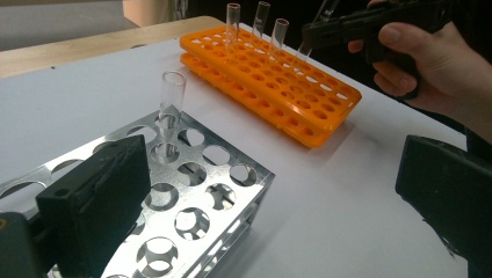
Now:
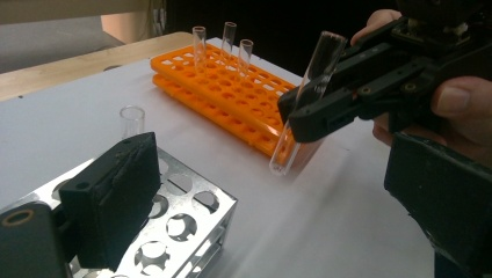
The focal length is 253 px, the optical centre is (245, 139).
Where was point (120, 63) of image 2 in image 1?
[146, 42]
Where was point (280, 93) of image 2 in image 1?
[309, 78]
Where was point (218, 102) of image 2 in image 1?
[248, 83]
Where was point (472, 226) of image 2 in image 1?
on the gripper
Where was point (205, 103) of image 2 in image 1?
[233, 84]
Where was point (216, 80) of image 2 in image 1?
[245, 61]
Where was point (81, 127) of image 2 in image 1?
[111, 100]
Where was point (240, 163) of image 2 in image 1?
[267, 146]
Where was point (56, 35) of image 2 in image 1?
[79, 18]
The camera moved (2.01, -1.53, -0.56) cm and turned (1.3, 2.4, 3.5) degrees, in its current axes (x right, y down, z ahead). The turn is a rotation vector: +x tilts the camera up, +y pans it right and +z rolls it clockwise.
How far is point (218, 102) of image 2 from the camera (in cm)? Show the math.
Match in image 1: (248, 83)
Lens distortion: small
Without the rotation = (248, 83) rotated by (-1.3, -2.4, -3.5) degrees = (234, 89)
Shift in x = 234 - 218 = 16 px
Pixels from centre = 234 - 245 = -11 px
Depth = (focal length * move right - pixels from centre * move ahead) / shift = (253 * 2.01 - (-11) * (-0.56)) / 16 = (508.53 - 6.16) / 16 = 502.37 / 16 = 31.4 cm
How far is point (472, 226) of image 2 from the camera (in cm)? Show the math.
Match in image 1: it moves with the camera, so can't triangulate
Depth by eye ≈ 6.1 cm
